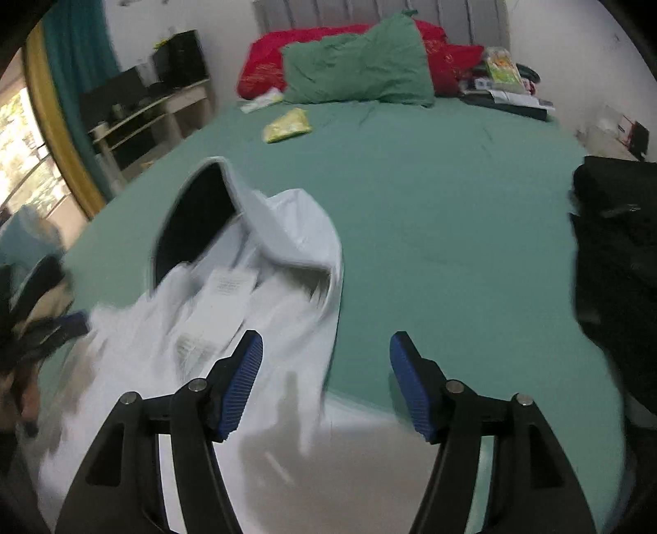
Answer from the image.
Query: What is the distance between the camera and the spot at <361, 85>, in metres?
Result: Close to 0.651 metres.
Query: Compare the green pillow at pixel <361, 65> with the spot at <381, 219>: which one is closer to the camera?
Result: The nearer one is the spot at <381, 219>.
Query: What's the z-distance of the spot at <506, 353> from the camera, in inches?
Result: I'd say 6.0 inches.
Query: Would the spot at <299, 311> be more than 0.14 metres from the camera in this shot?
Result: yes
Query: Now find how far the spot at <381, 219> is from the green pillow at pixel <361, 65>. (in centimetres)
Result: roughly 70.1 centimetres
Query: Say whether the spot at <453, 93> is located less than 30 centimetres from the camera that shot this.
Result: no
